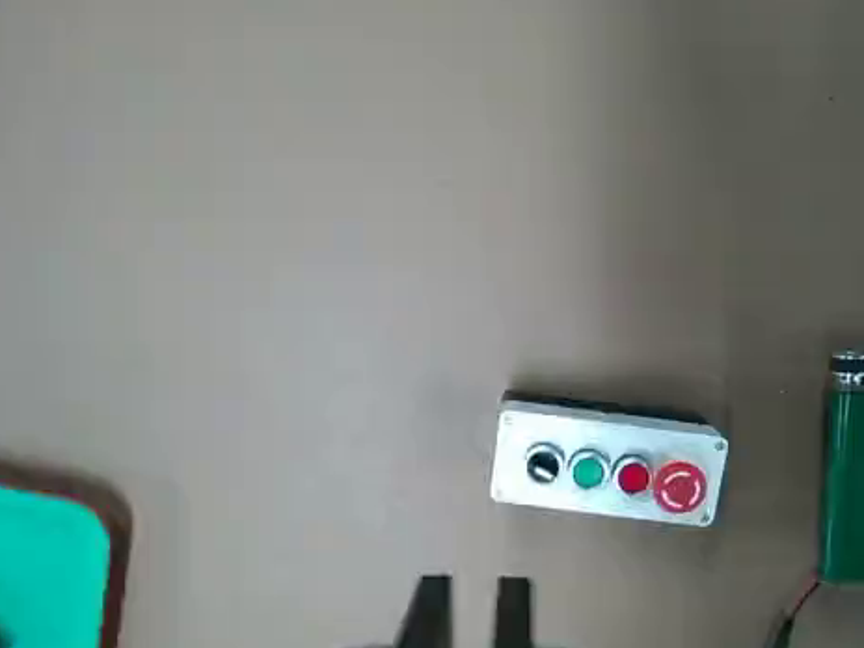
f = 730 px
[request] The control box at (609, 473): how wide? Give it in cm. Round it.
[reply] approx. 8 centimetres
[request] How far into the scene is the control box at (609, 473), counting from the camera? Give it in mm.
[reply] approx. 532 millimetres
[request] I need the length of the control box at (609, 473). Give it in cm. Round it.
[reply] approx. 17 centimetres
